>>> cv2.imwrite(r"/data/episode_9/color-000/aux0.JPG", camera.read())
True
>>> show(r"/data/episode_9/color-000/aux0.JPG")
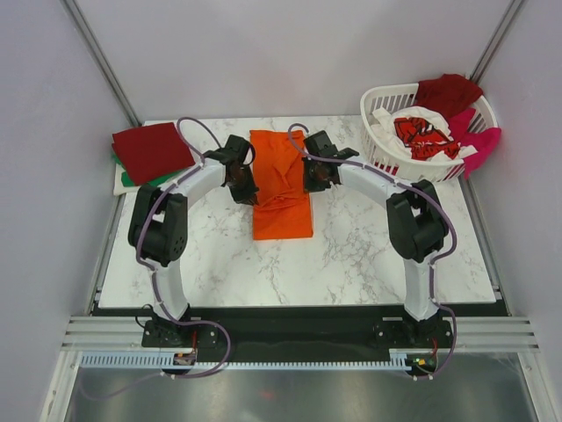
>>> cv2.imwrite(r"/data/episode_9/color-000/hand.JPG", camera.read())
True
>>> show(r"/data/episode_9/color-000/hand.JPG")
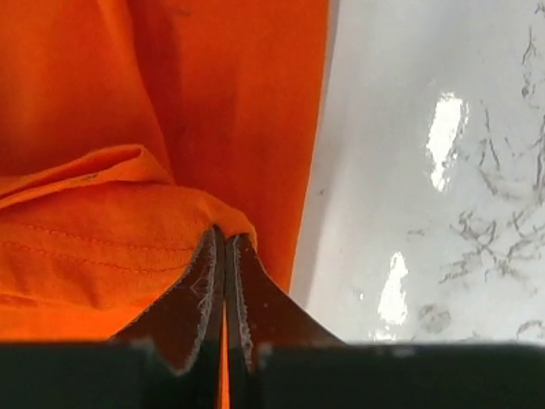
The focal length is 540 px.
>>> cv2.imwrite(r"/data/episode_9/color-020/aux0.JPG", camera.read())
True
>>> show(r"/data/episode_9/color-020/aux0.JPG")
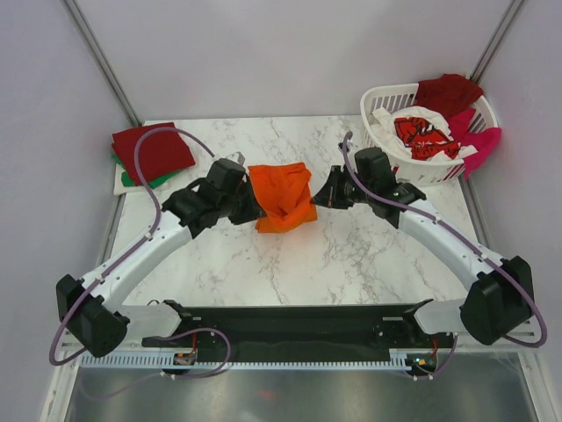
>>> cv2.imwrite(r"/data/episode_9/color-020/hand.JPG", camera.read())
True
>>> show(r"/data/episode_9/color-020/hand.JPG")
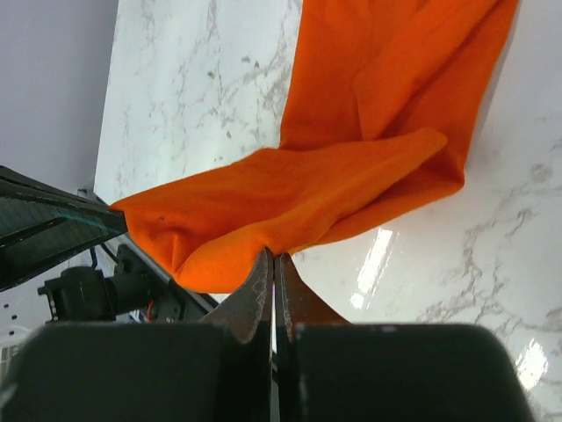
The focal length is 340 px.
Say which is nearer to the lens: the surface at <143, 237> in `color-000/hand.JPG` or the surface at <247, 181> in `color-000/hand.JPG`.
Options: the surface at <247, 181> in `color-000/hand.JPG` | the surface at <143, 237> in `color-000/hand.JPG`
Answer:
the surface at <143, 237> in `color-000/hand.JPG`
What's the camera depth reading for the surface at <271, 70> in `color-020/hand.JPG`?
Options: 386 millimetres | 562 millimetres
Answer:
386 millimetres
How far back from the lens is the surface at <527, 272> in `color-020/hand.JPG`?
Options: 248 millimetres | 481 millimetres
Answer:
248 millimetres
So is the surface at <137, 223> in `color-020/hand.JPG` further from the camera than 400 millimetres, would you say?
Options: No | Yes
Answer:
No
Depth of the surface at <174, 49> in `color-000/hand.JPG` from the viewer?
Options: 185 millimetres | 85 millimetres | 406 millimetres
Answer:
185 millimetres
